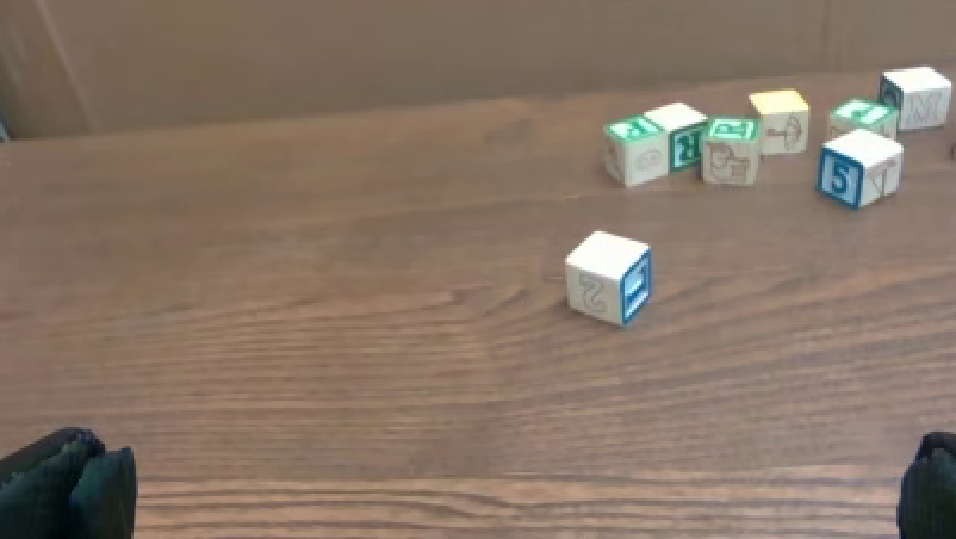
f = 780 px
Prompt: Of the two ends of the x-interval covering the white cube located at [611, 280] and the football cube located at [859, 156], which, left or right, is set by the football cube located at [859, 156]?
Response: Right.

Prompt: Suppose two copies of the football cube located at [859, 156] slid sideways at the same speed in opposite directions. Which way, left or right, is the one that exits the photo last going?
Response: Left.

